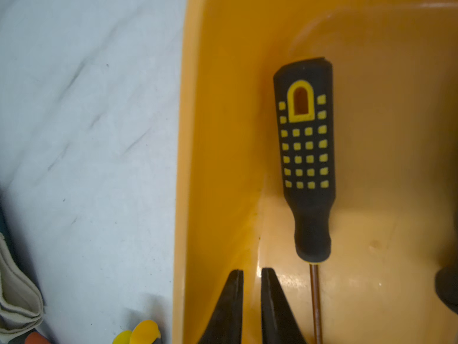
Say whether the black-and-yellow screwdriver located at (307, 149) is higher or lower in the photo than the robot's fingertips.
higher

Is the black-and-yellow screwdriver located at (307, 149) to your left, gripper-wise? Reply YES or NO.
NO

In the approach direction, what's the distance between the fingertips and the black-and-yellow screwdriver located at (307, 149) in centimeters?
around 1.8 centimetres

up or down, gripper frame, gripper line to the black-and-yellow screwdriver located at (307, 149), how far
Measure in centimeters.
5.5 centimetres up

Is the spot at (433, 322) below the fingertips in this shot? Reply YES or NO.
YES

